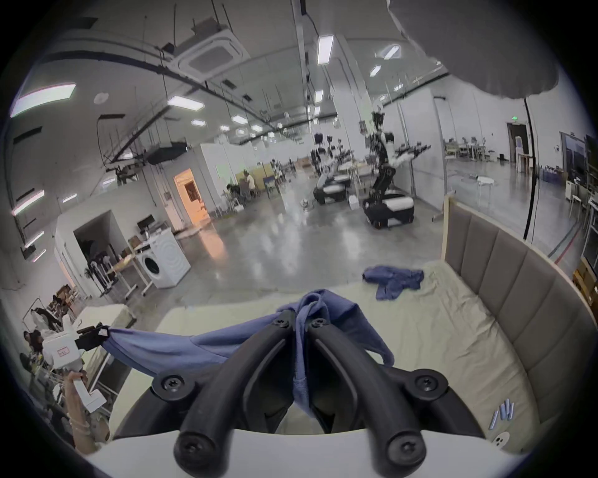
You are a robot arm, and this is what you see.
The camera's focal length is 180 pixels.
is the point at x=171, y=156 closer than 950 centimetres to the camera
Yes
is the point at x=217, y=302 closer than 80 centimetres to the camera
No
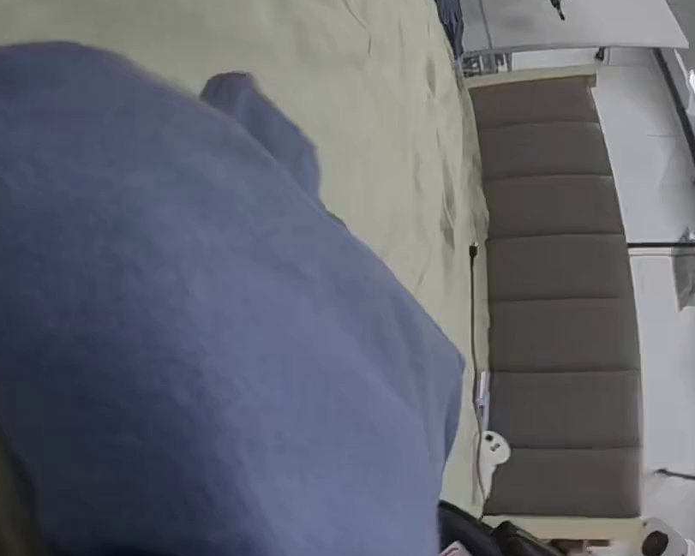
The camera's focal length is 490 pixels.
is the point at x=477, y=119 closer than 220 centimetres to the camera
Yes
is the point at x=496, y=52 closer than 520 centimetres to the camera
Yes
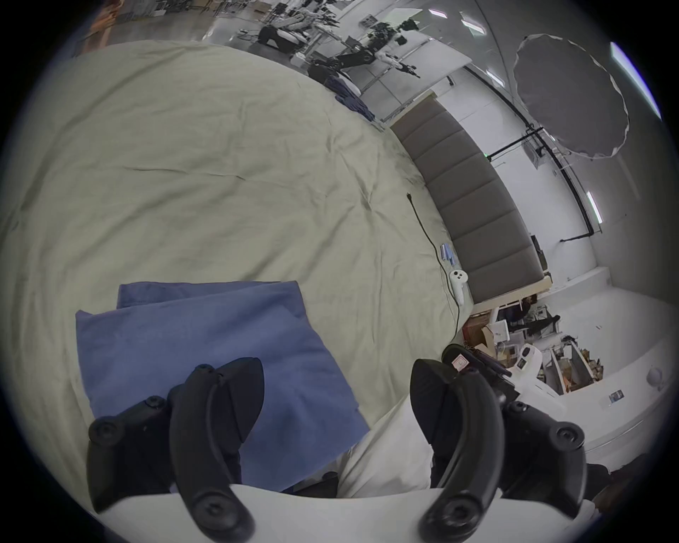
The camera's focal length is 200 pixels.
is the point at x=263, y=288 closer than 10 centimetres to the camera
No
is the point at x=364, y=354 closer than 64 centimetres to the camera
Yes
